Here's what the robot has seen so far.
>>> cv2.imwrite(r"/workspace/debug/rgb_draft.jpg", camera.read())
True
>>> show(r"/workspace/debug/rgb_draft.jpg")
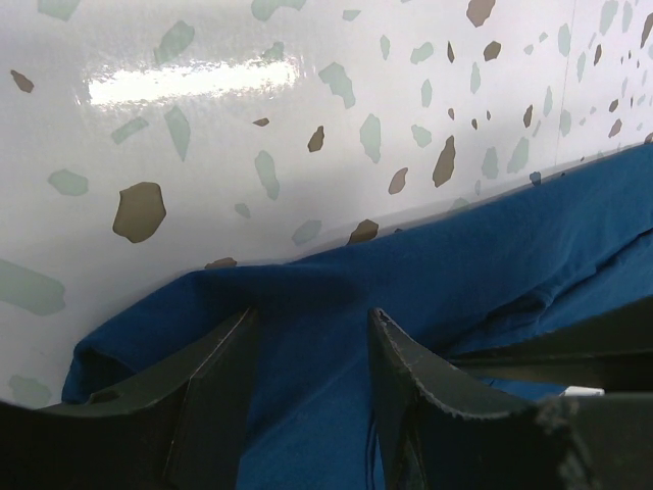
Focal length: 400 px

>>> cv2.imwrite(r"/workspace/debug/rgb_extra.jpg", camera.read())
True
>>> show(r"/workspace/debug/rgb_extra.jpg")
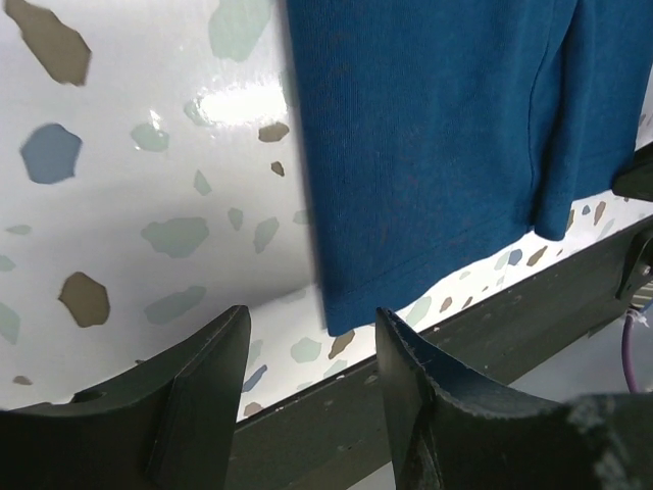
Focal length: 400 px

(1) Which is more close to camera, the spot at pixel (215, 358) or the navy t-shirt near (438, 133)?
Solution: The closer one is the spot at pixel (215, 358).
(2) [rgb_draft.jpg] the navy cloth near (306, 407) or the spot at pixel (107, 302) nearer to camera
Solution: The spot at pixel (107, 302) is closest.
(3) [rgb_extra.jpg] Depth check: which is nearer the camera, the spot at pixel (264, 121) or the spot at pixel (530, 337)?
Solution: The spot at pixel (264, 121) is nearer the lens.
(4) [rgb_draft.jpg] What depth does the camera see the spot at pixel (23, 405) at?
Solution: That's 11.5 cm.
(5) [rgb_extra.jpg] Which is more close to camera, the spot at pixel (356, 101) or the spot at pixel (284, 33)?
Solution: Looks like the spot at pixel (284, 33).
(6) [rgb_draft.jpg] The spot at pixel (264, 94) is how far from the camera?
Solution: Looks like 13.3 cm.
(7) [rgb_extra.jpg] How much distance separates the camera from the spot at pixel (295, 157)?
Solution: 13.4 cm from the camera.
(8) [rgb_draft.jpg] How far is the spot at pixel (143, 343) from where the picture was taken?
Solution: Somewhere near 12.2 cm.
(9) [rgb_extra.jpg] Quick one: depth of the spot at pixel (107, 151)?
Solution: The camera is 10.4 cm from the spot at pixel (107, 151).
